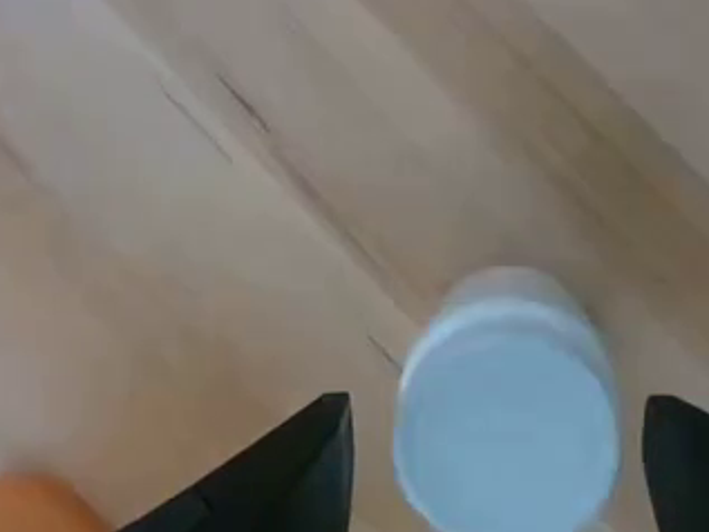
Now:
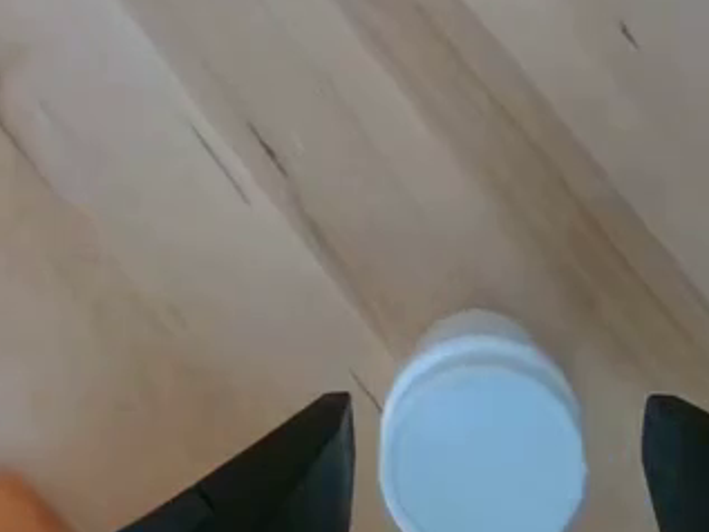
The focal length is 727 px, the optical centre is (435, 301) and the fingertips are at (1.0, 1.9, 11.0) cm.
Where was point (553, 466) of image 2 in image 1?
[580, 433]
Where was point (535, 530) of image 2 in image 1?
[565, 513]
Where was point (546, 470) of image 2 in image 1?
[573, 439]
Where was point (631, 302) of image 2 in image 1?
[669, 238]
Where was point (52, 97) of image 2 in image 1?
[18, 78]
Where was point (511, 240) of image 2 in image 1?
[525, 181]
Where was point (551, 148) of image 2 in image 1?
[553, 70]
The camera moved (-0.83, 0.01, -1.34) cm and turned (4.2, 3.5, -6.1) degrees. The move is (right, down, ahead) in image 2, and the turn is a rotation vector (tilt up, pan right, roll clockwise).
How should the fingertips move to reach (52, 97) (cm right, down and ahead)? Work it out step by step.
In image 1: (18, 78)
Lens distortion: small
Without the rotation = (18, 78) rotated by (-4.2, -3.5, 6.1) degrees = (-9, 82)
Parallax in x = -9 - 52 = -61 px
Pixels from centre = -9 - 435 = -444 px
Depth = (focal length * move right - pixels from centre * move ahead) / parallax = (727 * (-0.83) - (-444) * (-1.34)) / (-61) = (-603.41 - 594.96) / (-61) = -1198.37 / (-61) = 19.6 cm
Right of the camera = (x - centre x) * depth / focal length = (52 - 435) * 19.6 / 727 = -10.3 cm
Down from the camera = (y - centre y) * depth / focal length = (97 - 301) * 19.6 / 727 = -5.5 cm
Offset = (right, down, depth) - fingertips = (-10.3, -5.5, 19.6) - (1.0, 1.9, 11.0) = (-11.3, -7.4, 8.6) cm
Is that point where the fingertips would close? no
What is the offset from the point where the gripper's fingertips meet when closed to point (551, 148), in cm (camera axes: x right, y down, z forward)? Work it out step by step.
In image 1: (553, 70)
Lens distortion: small
Without the rotation = (553, 70) rotated by (-4.2, -3.5, 6.1) degrees = (526, 140)
Parallax in x = 526 - 551 = -25 px
Pixels from centre = 526 - 435 = 91 px
Depth = (focal length * move right - pixels from centre * move ahead) / parallax = (727 * (-0.83) - 91 * (-1.34)) / (-25) = (-603.41 - (-121.94)) / (-25) = -481.47 / (-25) = 19.3 cm
Right of the camera = (x - centre x) * depth / focal length = (551 - 435) * 19.3 / 727 = 3.1 cm
Down from the camera = (y - centre y) * depth / focal length = (148 - 301) * 19.3 / 727 = -4.1 cm
Offset = (right, down, depth) - fingertips = (3.1, -4.1, 19.3) - (1.0, 1.9, 11.0) = (2.1, -6.0, 8.3) cm
Is that point where the fingertips would close? no
